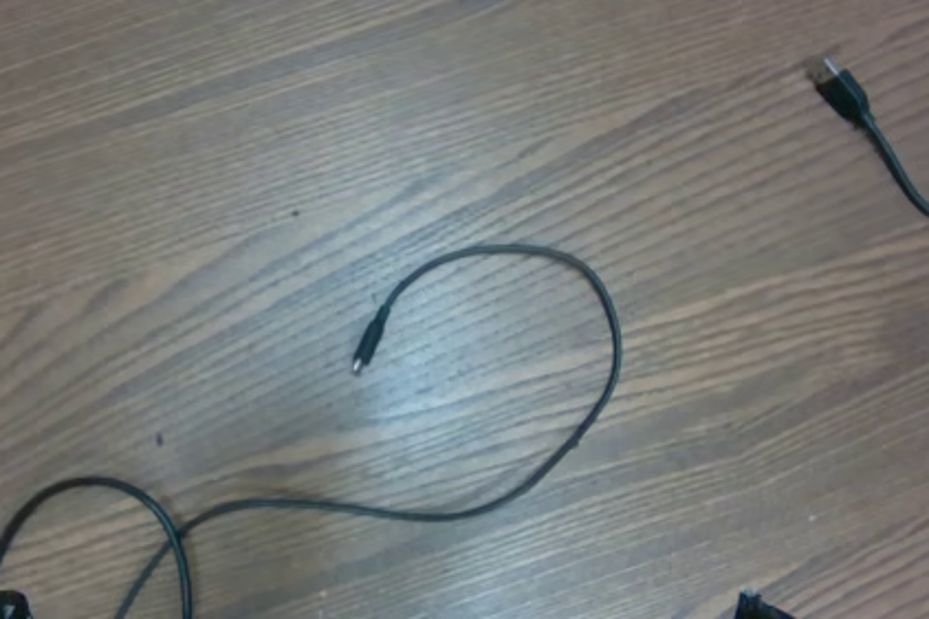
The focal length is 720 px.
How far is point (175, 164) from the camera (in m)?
0.406
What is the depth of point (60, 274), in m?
0.399
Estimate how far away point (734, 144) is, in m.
0.425
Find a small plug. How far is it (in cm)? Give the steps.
Location: (837, 84)
Opposite edges: (816, 64), (867, 115)
Size in pixels = √((867 - 816)² + (115 - 64)²) = 72 px
Actual size ≈ 4.4 cm
Distance from the camera = focal length × actual size / size in pixels = 720 × 4.4 / 72 = 44.0 cm
